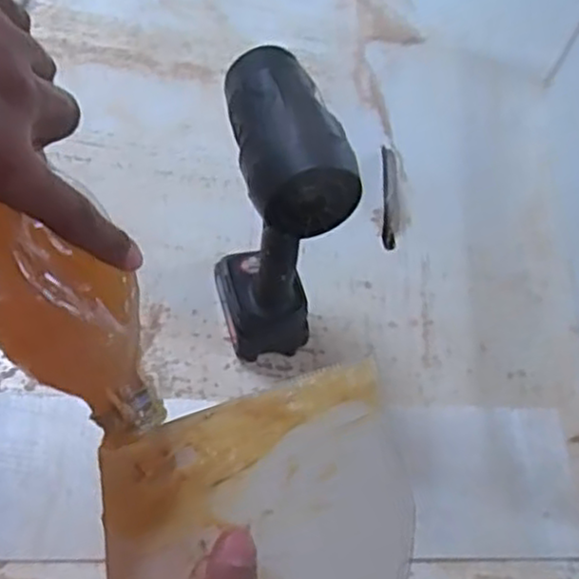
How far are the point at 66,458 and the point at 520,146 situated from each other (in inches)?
28.36

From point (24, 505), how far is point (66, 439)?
6.7cm

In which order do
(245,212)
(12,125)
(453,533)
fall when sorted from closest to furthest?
1. (12,125)
2. (453,533)
3. (245,212)

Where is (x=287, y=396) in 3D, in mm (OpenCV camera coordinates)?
(-1, 51, 342)

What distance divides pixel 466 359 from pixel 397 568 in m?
0.503

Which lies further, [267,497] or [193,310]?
[193,310]

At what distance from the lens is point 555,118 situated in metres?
0.998

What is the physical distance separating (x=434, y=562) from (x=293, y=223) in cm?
32.1

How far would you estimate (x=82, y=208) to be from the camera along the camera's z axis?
30.6cm

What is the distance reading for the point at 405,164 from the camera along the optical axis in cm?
94.1

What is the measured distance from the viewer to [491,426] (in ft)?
2.304

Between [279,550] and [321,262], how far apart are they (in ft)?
1.680

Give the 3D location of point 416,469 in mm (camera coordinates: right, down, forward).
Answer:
(118, 167, 662)

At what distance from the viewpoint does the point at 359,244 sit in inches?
32.96

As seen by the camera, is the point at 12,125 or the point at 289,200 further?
the point at 289,200

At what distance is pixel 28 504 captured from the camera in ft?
1.938

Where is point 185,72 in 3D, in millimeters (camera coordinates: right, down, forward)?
(-138, -287, 975)

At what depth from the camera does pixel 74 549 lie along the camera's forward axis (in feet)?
1.889

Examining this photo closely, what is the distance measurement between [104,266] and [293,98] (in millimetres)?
291

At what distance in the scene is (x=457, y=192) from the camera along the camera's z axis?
0.919m

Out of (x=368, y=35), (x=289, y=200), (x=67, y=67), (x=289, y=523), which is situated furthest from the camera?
(x=368, y=35)

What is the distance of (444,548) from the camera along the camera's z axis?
634 millimetres

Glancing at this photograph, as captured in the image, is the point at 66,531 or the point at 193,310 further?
the point at 193,310
